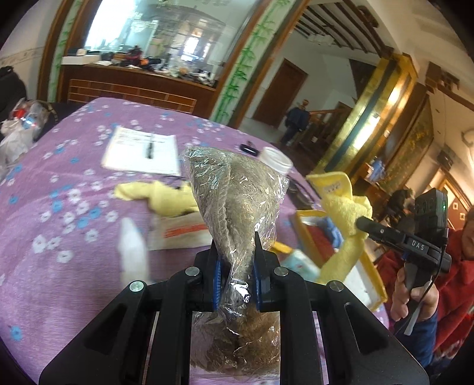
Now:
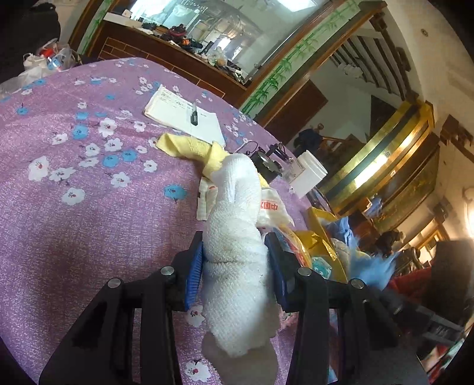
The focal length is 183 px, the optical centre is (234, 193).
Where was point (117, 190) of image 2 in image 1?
[91, 244]
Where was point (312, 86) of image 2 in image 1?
[288, 64]
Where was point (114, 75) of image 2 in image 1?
[75, 133]
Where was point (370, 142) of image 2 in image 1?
[358, 105]
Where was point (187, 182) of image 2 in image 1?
[141, 221]
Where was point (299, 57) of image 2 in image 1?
[260, 43]
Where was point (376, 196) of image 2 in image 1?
[376, 159]
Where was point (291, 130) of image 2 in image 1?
[278, 113]
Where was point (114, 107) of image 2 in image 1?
[79, 169]
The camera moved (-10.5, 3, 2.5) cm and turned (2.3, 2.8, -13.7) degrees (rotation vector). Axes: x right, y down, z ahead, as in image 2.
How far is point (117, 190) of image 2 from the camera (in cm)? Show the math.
In image 1: (91, 244)
Lens distortion: too large to triangulate
Depth by eye: about 14.9 cm
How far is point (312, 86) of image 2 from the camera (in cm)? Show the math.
In image 1: (288, 64)
Lens distortion: too large to triangulate
Depth by eye: about 408.9 cm
